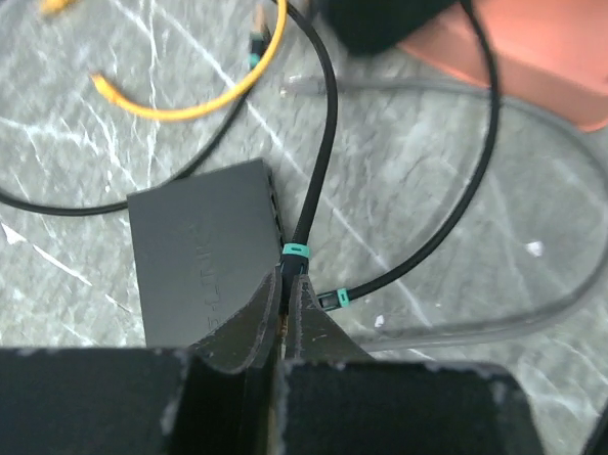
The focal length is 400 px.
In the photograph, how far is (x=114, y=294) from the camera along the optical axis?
295mm

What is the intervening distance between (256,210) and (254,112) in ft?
0.272

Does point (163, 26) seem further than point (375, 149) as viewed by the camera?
Yes

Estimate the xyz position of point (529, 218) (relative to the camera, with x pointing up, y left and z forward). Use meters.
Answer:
(0.006, -0.142, 0.249)

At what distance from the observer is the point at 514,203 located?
252mm

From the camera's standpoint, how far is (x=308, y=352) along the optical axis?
0.078 meters

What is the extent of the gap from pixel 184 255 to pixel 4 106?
0.231 meters

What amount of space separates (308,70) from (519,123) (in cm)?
14.9

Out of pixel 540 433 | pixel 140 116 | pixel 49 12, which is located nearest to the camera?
pixel 540 433

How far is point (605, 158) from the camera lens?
24.4 centimetres

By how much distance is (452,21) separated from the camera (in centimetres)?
23.9

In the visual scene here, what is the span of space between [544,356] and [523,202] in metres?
0.094

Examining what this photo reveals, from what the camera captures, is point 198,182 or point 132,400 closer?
point 132,400

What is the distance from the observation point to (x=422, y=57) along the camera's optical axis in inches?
10.89

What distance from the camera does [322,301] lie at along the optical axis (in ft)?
0.818

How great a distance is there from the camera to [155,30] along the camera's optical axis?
327 mm

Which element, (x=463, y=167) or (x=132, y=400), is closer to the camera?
(x=132, y=400)

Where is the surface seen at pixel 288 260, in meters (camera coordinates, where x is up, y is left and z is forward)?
(-0.013, 0.006, 0.155)

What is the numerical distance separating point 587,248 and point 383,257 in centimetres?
12.3

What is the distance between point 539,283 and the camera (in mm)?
242

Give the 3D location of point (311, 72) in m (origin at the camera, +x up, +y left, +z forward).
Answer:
(0.114, -0.006, 0.294)

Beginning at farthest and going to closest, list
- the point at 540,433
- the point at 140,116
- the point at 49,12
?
1. the point at 49,12
2. the point at 140,116
3. the point at 540,433

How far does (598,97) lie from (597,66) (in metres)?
0.035
